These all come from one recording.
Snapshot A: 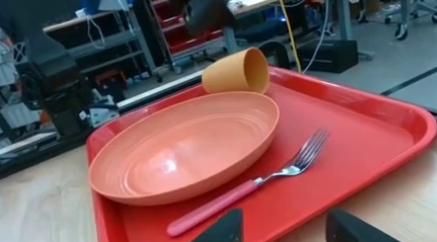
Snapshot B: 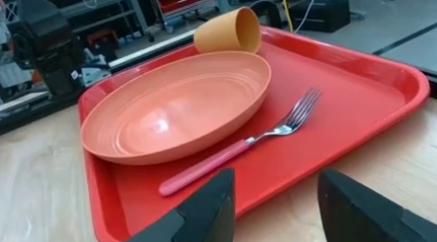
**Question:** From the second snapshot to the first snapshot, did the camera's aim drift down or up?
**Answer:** up

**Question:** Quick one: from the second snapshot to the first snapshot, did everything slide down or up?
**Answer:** down

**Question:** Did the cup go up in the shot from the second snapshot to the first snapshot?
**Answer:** no

